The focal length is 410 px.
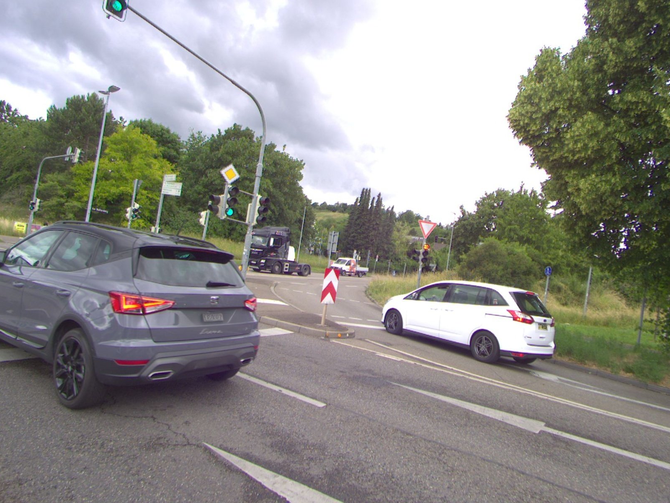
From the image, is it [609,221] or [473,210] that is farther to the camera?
[473,210]

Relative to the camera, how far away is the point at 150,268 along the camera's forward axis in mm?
3466

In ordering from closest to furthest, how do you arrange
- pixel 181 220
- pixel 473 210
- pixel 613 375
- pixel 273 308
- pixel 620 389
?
pixel 273 308 < pixel 620 389 < pixel 613 375 < pixel 473 210 < pixel 181 220

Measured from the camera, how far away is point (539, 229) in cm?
3599

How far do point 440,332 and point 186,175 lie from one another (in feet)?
189

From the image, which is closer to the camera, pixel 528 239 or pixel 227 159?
pixel 528 239

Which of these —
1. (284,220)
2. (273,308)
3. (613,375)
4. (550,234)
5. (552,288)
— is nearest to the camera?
(273,308)

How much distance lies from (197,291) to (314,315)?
24.8 feet

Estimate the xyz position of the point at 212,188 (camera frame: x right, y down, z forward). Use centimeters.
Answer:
(-1643, -804, 5659)

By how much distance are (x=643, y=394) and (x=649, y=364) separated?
1647mm

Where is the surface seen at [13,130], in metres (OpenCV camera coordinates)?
(-42.39, -15.26, 57.38)

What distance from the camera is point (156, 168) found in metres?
48.1

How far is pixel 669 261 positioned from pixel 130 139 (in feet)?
172

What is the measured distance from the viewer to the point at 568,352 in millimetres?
10584

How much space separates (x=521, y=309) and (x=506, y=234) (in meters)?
29.4

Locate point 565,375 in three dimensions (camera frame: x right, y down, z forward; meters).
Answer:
(4.87, 2.52, 8.42)

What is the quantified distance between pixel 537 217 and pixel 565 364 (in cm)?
2609

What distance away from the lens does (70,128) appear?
51.1m

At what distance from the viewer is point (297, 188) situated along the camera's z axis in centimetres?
6283

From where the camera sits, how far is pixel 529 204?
113 feet

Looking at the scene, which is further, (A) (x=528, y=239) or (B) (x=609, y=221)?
(A) (x=528, y=239)

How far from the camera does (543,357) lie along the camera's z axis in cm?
829

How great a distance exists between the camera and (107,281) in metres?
3.59
